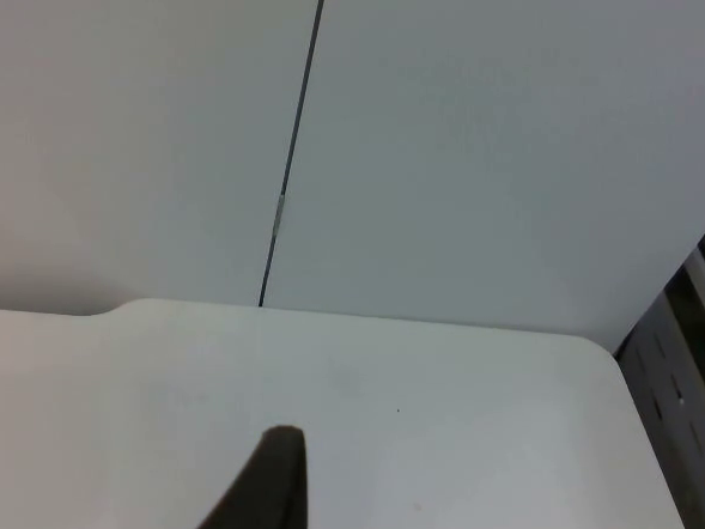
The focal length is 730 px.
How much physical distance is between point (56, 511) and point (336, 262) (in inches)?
12.23

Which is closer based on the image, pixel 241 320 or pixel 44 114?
pixel 44 114

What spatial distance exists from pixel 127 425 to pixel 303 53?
328 millimetres

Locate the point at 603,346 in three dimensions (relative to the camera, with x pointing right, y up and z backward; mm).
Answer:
(279, -92, -820)

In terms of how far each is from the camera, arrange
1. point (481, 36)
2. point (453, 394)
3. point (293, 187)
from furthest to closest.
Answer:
point (453, 394) → point (293, 187) → point (481, 36)

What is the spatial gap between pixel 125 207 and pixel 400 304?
0.284 metres

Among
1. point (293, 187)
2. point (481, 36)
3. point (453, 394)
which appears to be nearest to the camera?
point (481, 36)

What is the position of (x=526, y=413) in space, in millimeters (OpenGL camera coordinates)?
(166, -143, -701)

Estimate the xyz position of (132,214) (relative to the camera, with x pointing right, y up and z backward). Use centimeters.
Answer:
(-18.7, 4.2, -61.8)

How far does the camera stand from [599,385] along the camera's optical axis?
75.0 cm

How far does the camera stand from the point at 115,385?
0.621m

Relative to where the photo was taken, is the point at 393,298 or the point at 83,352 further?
the point at 393,298

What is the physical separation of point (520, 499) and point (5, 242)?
495 mm

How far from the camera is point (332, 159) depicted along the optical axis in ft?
1.932

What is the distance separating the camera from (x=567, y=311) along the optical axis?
76.7 centimetres

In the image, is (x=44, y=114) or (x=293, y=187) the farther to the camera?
(x=293, y=187)

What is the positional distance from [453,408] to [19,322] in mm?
401

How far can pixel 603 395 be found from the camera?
741mm

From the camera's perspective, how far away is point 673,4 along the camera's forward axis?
1.685 ft

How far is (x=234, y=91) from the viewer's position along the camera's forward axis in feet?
1.754

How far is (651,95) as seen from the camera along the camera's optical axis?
0.570 m

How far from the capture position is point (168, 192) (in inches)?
23.68

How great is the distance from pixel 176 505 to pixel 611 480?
384mm
